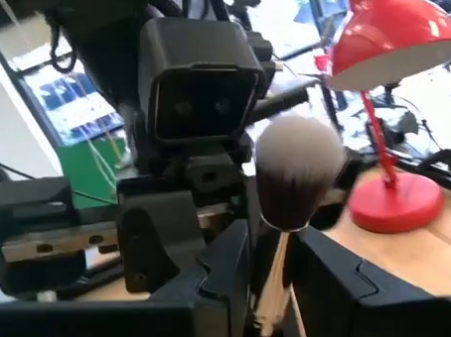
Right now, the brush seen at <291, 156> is 0.050 m from the gripper tips.
